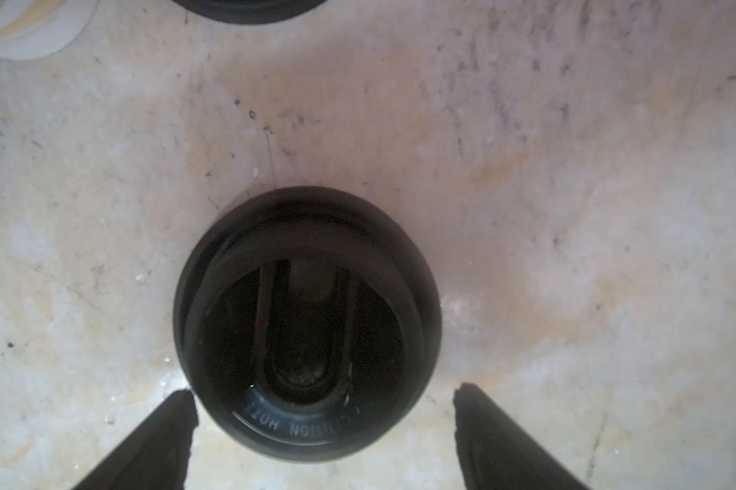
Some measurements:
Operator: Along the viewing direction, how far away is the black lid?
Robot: 10.8 cm
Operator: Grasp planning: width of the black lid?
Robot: 8.3 cm
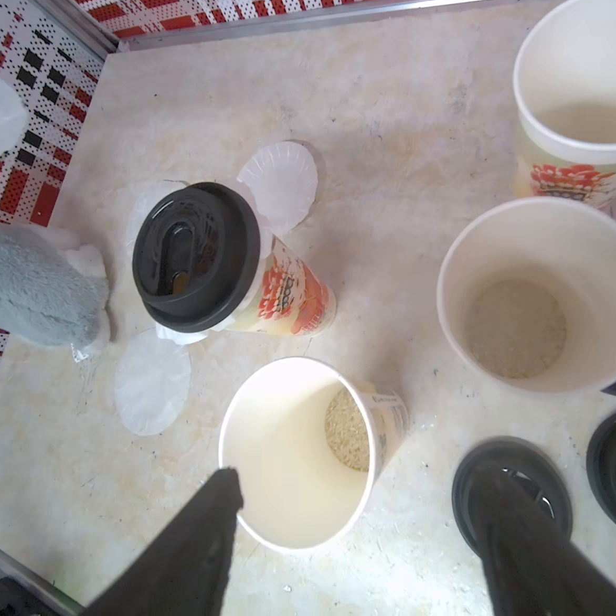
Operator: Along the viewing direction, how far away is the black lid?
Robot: 20.6 cm
